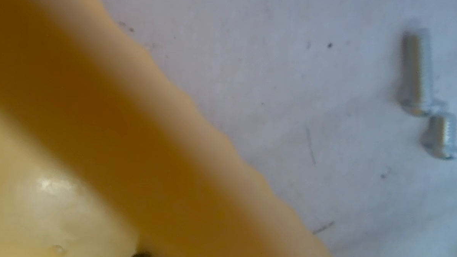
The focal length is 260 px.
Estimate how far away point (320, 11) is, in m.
0.077
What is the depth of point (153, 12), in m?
0.075
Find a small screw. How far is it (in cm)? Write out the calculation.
Location: (439, 135)
Edge pixels: (421, 140), (455, 134)
Size in the image = √((455 − 421)² + (140 − 134)²) = 35 px
Real size ≈ 1.2 cm
Depth = focal length × real size / size in the image = 260 × 1.2 / 35 = 8.9 cm
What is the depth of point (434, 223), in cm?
10.2
